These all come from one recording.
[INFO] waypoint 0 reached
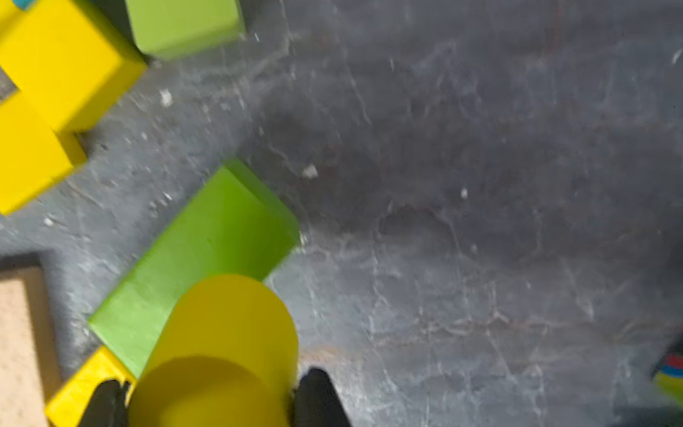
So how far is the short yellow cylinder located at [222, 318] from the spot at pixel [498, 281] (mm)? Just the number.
113
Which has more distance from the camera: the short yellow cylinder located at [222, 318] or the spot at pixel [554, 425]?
spot at pixel [554, 425]
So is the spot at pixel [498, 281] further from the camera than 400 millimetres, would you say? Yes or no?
no
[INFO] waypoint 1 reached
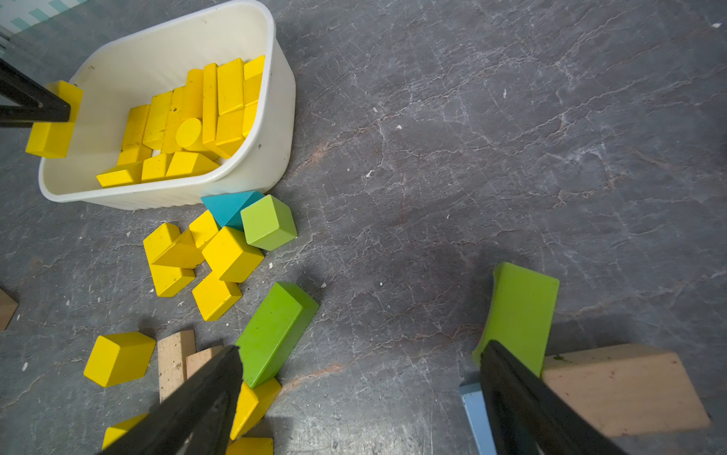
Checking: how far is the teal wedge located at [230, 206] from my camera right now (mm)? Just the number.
214
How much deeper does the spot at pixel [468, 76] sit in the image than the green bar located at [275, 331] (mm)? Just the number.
44
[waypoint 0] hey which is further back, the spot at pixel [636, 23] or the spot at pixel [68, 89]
spot at pixel [636, 23]
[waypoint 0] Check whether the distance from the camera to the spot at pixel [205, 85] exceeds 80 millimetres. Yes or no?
yes
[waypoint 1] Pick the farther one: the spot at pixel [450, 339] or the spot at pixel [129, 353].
spot at pixel [129, 353]
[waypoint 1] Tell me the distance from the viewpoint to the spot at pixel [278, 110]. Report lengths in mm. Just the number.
211
